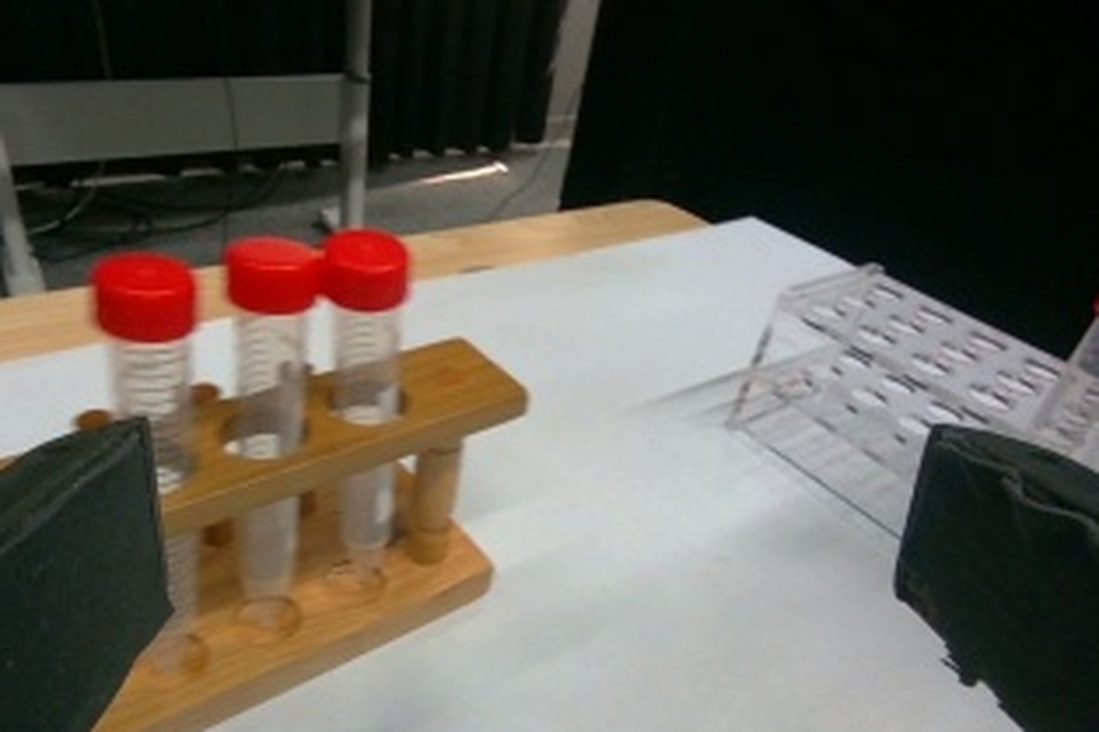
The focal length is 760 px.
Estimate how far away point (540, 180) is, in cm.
242.5
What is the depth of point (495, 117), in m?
2.479
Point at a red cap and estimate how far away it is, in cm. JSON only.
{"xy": [141, 281], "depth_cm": 15.1}
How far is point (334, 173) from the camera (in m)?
2.268
